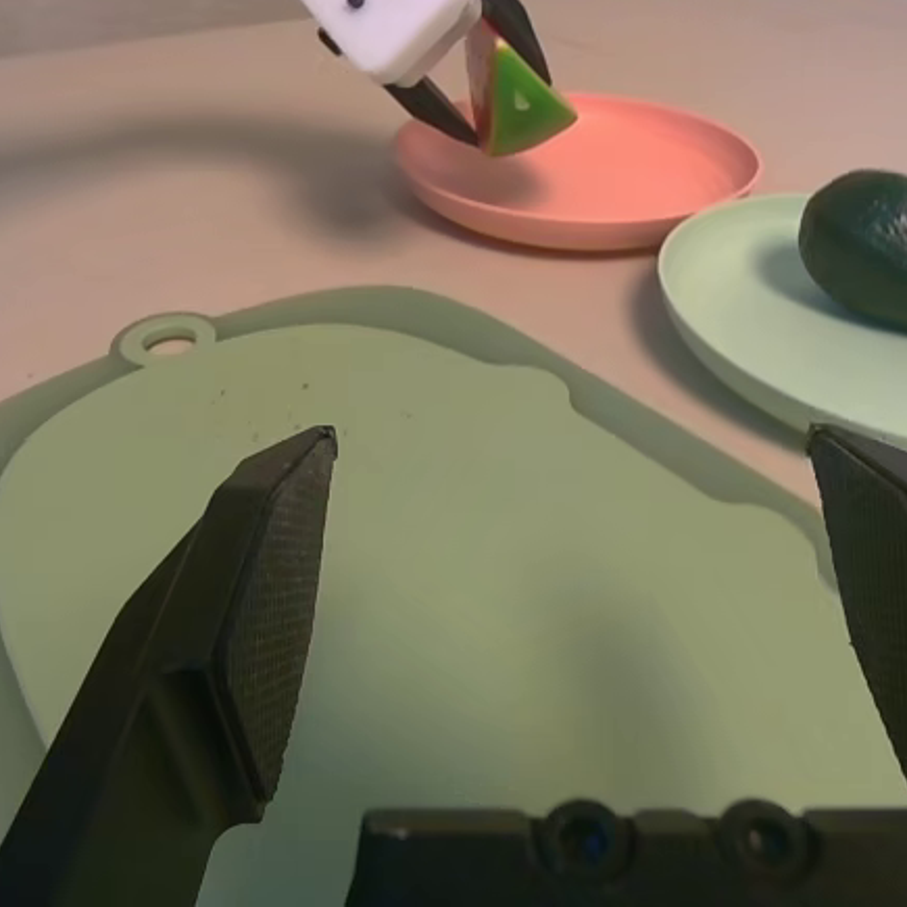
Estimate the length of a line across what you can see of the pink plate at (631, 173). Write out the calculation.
Physical size: about 18.4 cm
Endpoints: (405, 173), (757, 173)
Size in the image = 757 - 405 = 352 px
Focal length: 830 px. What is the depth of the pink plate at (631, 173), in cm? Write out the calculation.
Depth = focal length * physical size / size in the image = 830 * 18.4 / 352 = 43.4 cm
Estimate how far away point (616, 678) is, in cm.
21.2
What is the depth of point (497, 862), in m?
0.06
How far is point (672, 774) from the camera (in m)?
0.19
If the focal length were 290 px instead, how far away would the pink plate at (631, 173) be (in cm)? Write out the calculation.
Depth = focal length * physical size / size in the image = 290 * 18.4 / 352 = 15.2 cm
